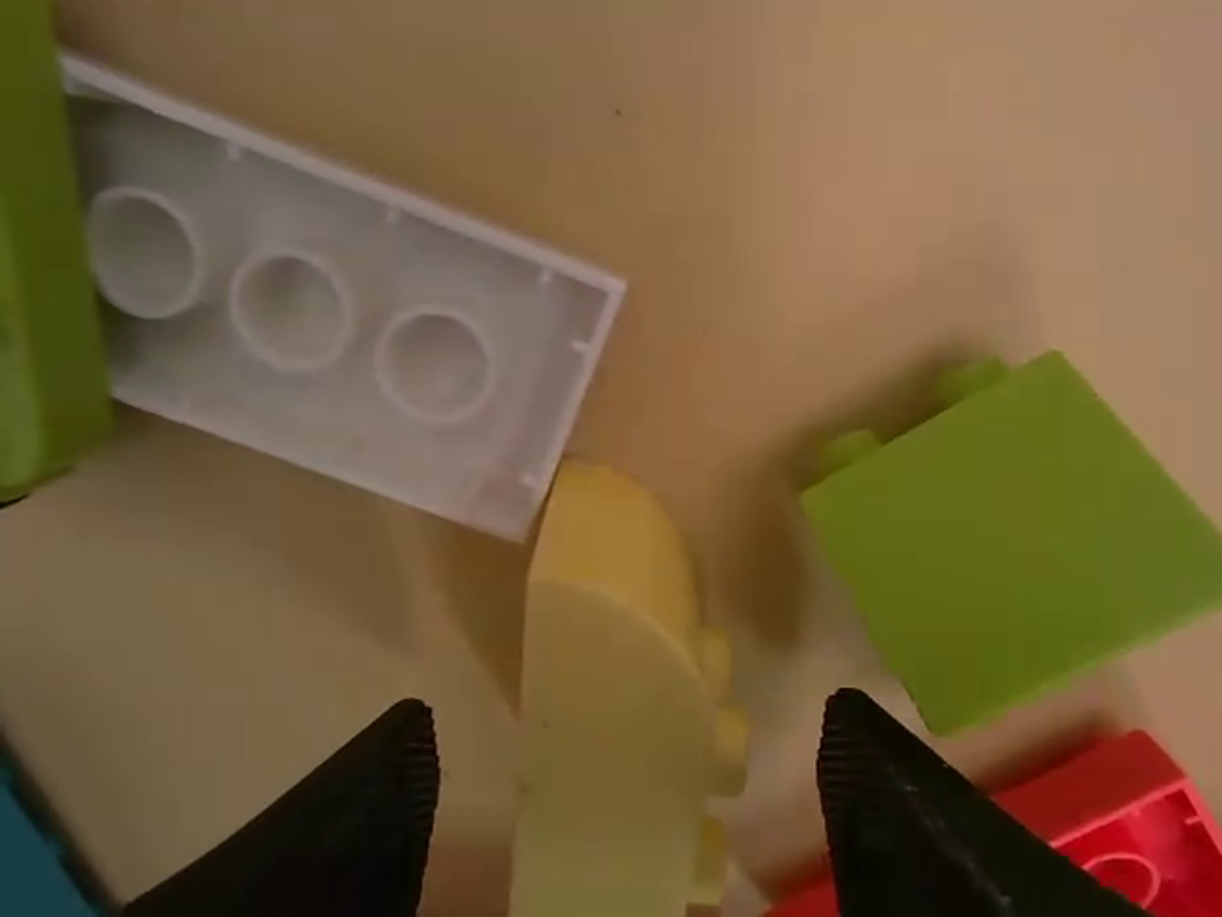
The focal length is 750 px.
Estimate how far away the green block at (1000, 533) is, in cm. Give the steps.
Real span ≈ 3.3 cm
Edge pixels: (860, 613), (1146, 451)
Span in the image = √((1146 - 860)² + (613 - 451)²) = 329 px
Distance from the camera = focal length × real span / span in the image = 750 × 3.3 / 329 = 7.5 cm
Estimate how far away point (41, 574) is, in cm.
10.6
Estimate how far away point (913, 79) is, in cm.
8.1
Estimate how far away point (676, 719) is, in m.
0.073
